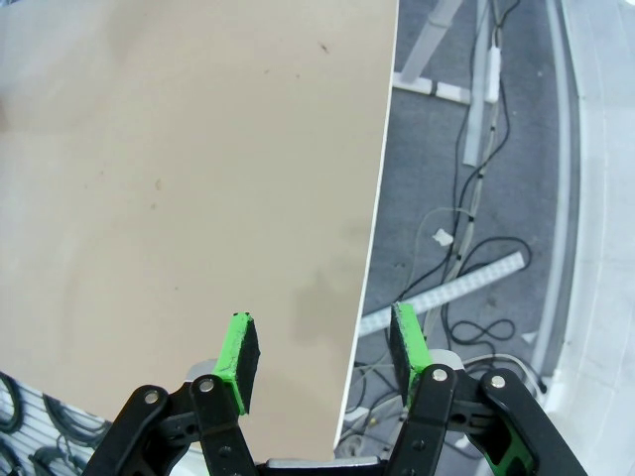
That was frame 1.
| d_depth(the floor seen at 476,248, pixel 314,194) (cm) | 87.8 |
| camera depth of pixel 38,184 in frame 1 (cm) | 34.7 |
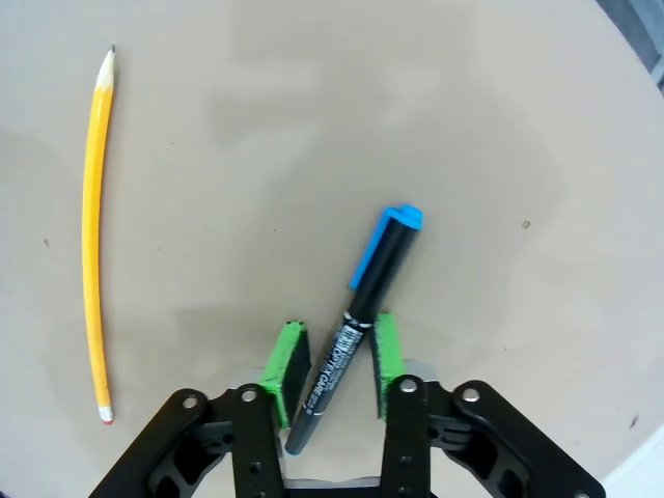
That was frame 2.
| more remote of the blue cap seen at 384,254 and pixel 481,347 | pixel 481,347 |
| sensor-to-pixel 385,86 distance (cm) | 11.1 |
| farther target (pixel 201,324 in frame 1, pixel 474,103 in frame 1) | pixel 474,103 in frame 1 |
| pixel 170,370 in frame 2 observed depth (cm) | 15.6 |
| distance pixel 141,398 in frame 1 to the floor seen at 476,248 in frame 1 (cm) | 129.9 |
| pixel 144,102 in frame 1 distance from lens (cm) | 34.6 |
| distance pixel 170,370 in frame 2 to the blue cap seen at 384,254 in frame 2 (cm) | 11.0 |
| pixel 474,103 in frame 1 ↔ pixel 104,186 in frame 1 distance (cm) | 130.9 |
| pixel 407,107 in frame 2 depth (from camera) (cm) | 11.5 |
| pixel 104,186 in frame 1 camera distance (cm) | 34.8 |
